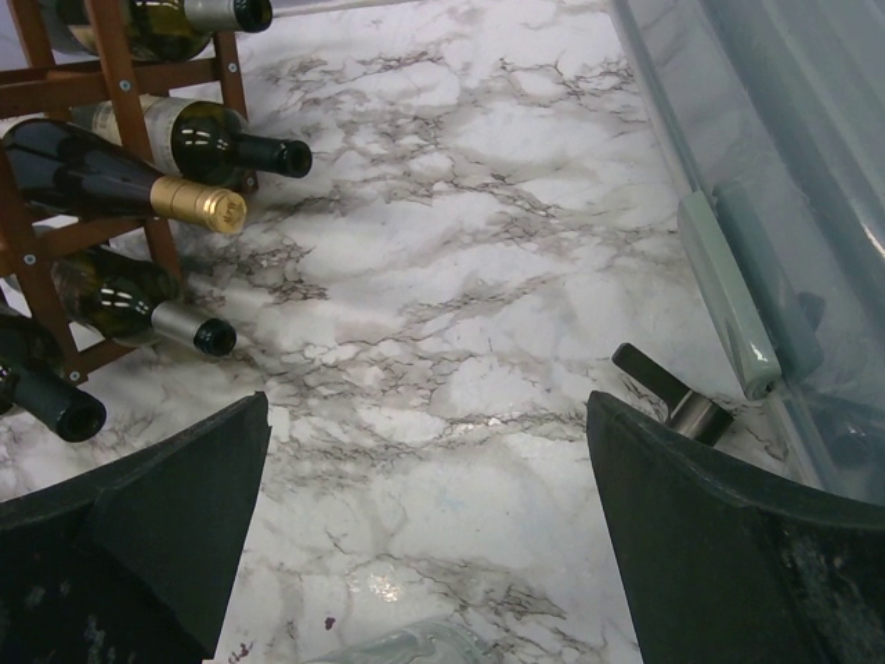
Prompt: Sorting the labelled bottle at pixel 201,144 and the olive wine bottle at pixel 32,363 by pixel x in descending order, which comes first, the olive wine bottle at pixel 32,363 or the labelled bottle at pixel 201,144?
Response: the labelled bottle

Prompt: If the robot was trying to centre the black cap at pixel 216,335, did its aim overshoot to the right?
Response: yes

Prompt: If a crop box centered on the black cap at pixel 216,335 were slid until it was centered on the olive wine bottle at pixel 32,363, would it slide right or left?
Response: left

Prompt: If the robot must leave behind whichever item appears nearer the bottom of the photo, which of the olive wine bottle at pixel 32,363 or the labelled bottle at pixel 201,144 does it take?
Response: the labelled bottle

